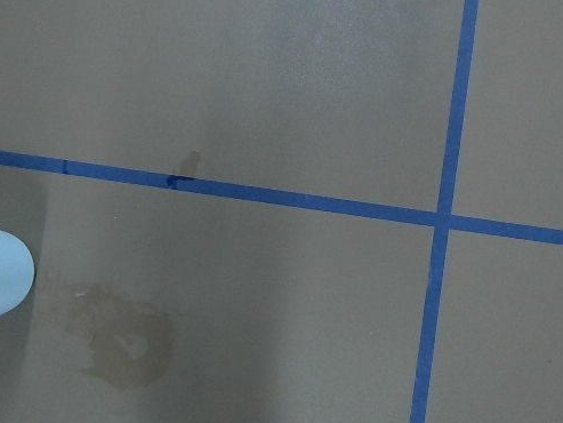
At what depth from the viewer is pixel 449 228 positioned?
361 mm

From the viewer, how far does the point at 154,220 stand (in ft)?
1.210

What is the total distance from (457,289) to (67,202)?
0.908ft

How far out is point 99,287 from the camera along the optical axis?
1.208 ft

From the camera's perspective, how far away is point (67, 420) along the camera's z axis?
1.196 ft

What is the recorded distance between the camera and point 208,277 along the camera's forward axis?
0.366 metres

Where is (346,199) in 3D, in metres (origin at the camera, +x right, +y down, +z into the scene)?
(0.045, -0.008, 0.365)

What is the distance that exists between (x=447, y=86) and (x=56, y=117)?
276 millimetres

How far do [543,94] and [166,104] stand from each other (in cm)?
26.4

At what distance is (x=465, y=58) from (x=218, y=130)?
180 millimetres

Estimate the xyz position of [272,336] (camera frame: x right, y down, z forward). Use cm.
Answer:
(-0.6, 8.6, 36.2)

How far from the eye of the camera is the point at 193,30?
1.225 ft

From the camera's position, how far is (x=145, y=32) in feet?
1.228

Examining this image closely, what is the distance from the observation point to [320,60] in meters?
0.369

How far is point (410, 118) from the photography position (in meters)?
0.365

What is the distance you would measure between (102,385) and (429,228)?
0.818ft

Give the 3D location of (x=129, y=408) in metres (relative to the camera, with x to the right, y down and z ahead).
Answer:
(-0.103, 0.134, 0.363)

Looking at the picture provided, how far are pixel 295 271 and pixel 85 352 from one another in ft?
0.509
